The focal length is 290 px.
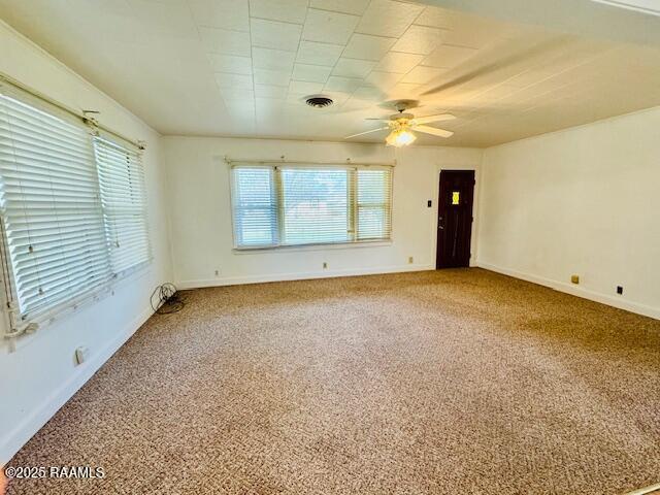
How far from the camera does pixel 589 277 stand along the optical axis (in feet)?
13.2

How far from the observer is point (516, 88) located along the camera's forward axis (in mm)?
2703

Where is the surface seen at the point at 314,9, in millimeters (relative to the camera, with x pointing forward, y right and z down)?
(1593, -88, -1305)

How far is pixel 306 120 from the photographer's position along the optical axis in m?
3.74

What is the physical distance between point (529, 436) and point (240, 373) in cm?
202

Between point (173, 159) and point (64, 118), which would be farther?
point (173, 159)

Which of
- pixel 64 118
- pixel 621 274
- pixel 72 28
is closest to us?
pixel 72 28

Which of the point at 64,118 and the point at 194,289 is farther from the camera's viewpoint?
the point at 194,289

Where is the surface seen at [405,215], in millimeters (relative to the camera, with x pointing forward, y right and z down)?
(5582, 1458, -625)

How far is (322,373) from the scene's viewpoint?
7.78 feet

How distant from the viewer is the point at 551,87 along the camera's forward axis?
2.68 metres

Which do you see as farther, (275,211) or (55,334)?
(275,211)

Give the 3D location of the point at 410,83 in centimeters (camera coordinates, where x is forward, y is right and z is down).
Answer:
(259, 72, -147)

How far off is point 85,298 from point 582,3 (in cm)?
348

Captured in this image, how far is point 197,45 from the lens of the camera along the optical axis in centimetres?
195

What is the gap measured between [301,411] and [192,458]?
66 centimetres

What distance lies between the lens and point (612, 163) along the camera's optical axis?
12.2ft

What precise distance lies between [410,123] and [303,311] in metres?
2.57

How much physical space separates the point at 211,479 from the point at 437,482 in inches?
44.1

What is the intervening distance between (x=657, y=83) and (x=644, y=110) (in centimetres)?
104

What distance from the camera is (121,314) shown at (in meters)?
2.96

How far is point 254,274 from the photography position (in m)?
5.02

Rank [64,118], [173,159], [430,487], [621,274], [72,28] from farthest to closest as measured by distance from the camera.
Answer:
[173,159] > [621,274] > [64,118] > [72,28] > [430,487]
